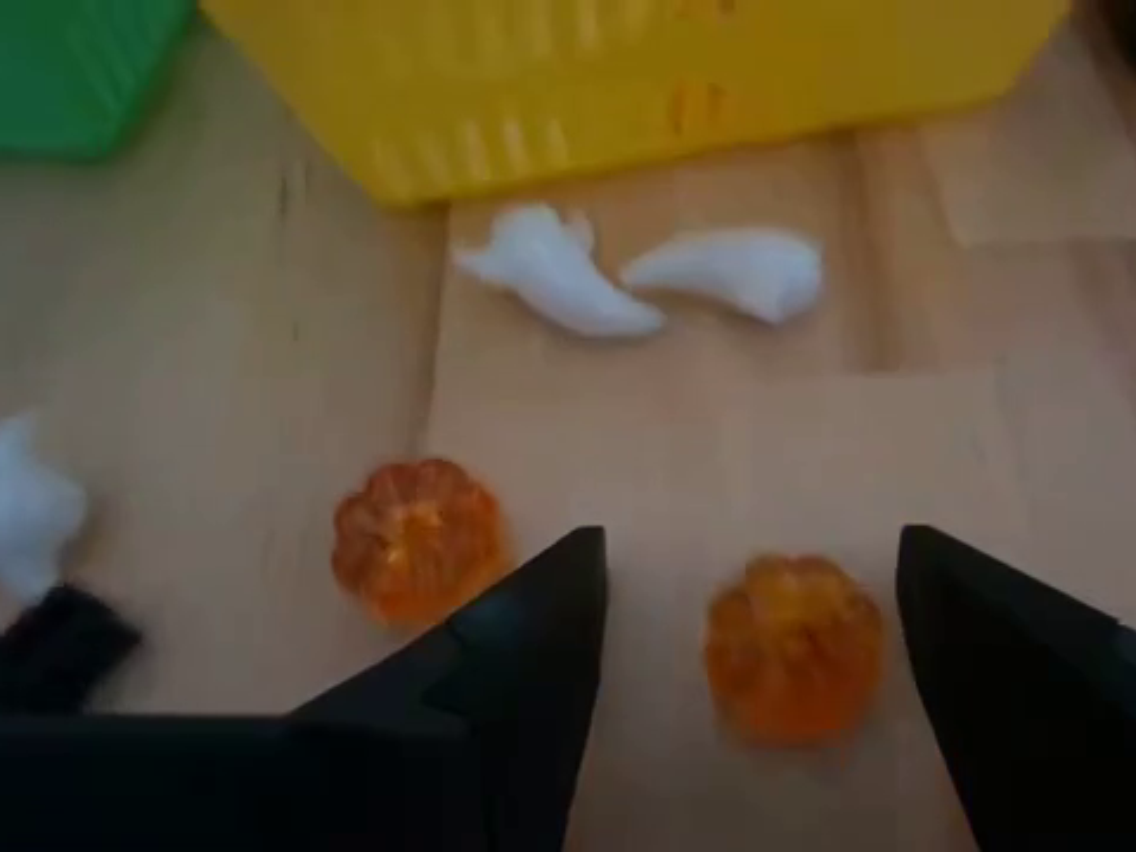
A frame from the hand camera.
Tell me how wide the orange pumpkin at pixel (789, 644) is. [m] Close to 0.024 meters.
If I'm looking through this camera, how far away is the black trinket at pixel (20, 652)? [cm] About 9.7 centimeters.
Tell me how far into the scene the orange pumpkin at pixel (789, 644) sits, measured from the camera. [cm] It's about 9.7 centimeters away.
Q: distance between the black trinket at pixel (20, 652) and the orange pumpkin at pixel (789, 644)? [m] Approximately 0.098 meters.
